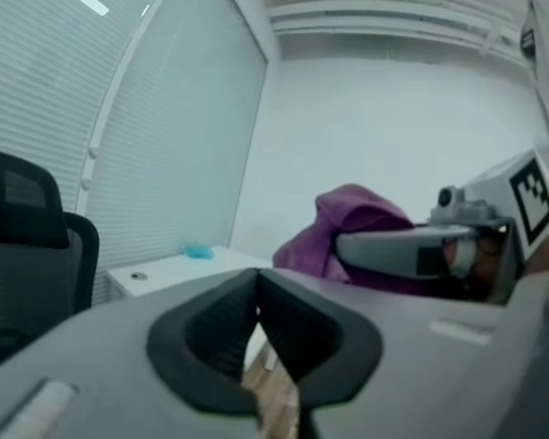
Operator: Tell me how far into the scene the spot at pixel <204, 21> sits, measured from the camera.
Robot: About 64.9 cm.
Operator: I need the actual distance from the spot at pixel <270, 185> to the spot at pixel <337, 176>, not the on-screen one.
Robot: roughly 54.4 cm
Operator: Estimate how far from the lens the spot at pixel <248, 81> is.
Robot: 122.2 cm, roughly.
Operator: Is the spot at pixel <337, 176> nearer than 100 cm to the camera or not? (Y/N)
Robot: N
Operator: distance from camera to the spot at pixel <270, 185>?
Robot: The camera is 156.5 cm from the spot at pixel <270, 185>.
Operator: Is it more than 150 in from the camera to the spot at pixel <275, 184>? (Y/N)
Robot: N
